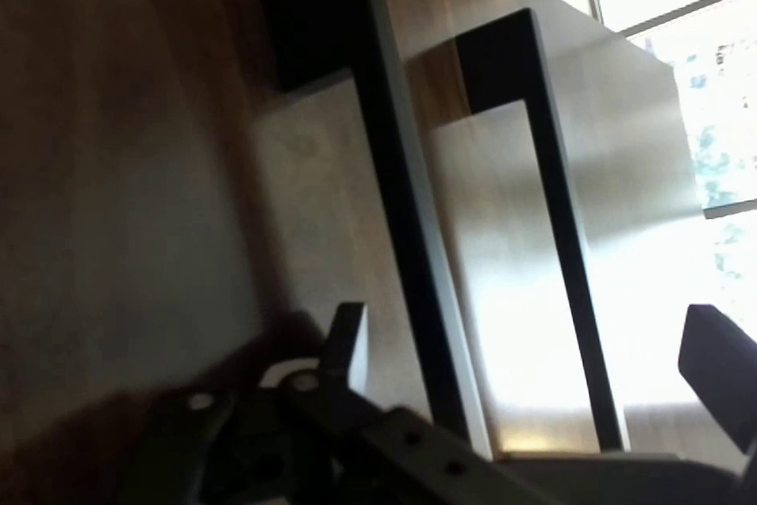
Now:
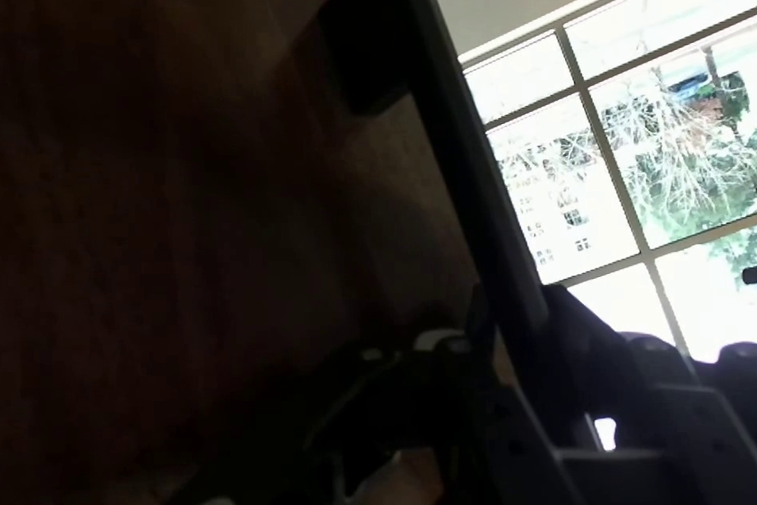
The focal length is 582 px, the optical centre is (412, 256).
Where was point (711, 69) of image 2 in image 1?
out of view
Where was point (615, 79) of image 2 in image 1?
out of view
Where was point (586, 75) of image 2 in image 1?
out of view
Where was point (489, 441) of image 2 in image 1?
on the gripper
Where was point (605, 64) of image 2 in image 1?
out of view
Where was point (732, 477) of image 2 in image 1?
on the gripper
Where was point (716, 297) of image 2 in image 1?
out of view
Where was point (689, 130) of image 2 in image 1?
out of view
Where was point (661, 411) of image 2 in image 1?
on the gripper
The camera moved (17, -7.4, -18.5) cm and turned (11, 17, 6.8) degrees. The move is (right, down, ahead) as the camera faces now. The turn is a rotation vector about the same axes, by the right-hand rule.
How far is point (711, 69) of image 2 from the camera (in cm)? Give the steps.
Match in image 1: out of view, so can't triangulate
Estimated depth ≈ 280.2 cm
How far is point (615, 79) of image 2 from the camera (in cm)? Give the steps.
Match in image 1: out of view, so can't triangulate
Estimated depth ≈ 292.4 cm
